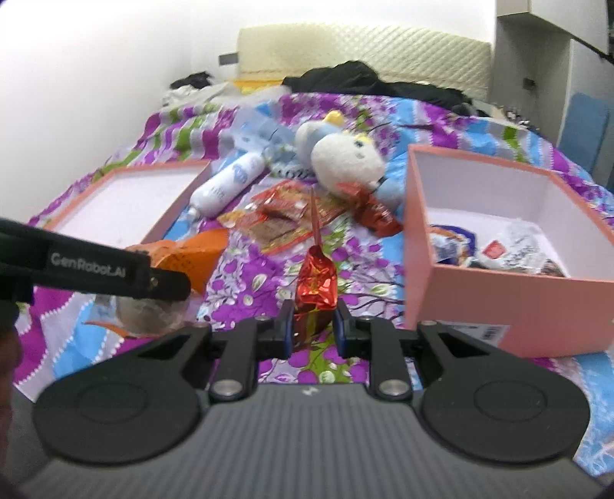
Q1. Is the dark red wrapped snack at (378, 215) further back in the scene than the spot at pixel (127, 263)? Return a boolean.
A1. true

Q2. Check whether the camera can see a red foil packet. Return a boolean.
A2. true

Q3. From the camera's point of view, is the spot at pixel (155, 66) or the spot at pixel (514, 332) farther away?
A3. The more distant is the spot at pixel (155, 66).

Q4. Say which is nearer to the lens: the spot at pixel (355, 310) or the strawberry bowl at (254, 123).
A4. There isn't a strawberry bowl in this view.

